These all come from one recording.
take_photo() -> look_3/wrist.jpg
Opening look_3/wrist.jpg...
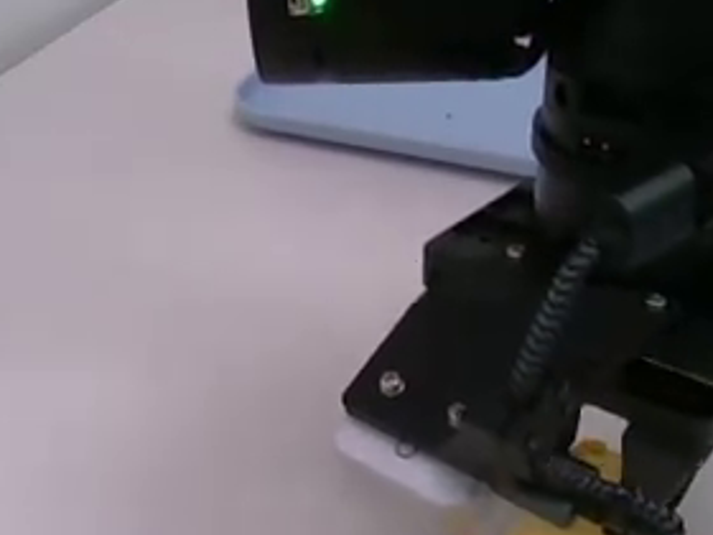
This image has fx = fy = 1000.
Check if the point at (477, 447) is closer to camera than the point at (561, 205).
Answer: yes
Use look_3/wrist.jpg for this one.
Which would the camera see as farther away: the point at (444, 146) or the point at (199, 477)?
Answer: the point at (444, 146)
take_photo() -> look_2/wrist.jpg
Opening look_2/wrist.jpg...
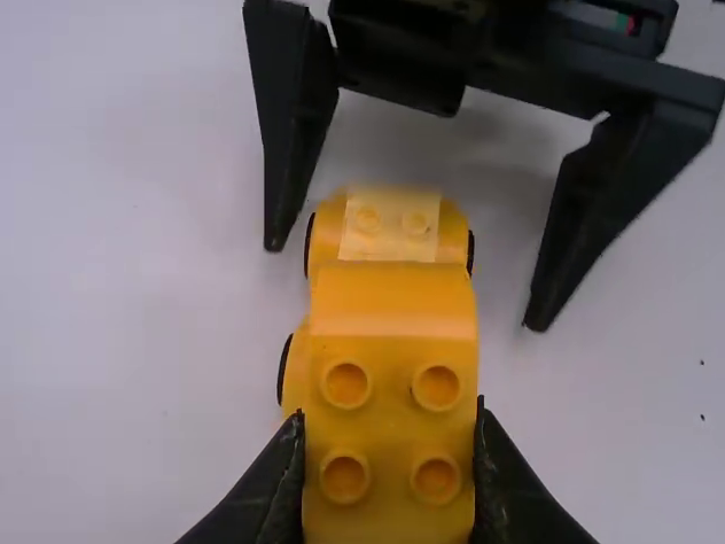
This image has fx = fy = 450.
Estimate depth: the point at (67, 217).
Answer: 19.4 cm
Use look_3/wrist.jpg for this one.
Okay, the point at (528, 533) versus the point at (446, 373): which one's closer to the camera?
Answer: the point at (446, 373)
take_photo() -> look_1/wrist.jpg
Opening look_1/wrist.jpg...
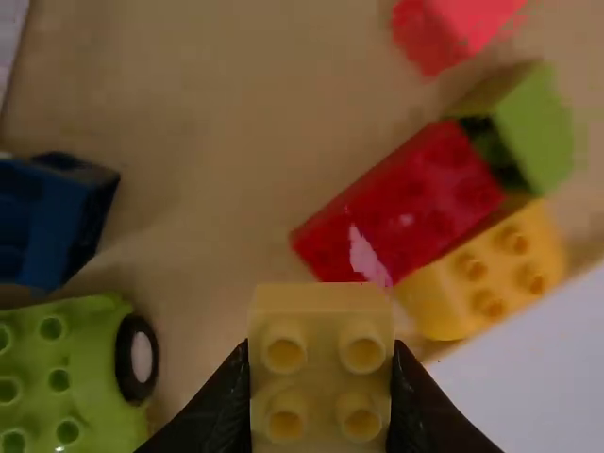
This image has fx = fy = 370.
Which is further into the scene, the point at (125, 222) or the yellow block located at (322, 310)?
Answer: the point at (125, 222)
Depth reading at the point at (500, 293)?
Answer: 12.6 cm
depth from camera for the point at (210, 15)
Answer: 11.9 cm
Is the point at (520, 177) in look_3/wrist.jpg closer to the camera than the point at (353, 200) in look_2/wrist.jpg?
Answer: no
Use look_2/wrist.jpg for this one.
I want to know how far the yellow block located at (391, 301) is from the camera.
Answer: 8.7 cm
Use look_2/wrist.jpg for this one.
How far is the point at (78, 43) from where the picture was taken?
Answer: 23.1 cm
